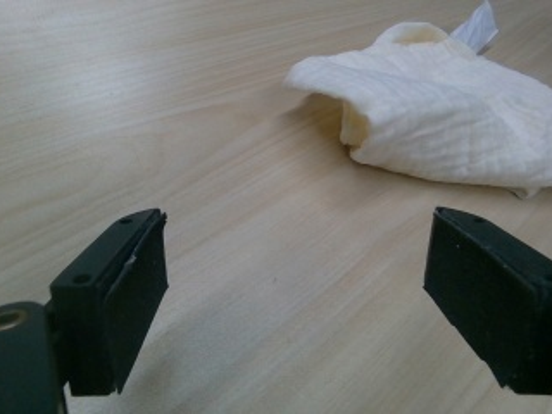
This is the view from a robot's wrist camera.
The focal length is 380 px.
1. What's the depth to the cloth near (456, 116)?
Maybe 19.0 centimetres.
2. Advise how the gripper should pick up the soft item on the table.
Pinch a raised fold and lift gently
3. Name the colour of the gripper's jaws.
Black
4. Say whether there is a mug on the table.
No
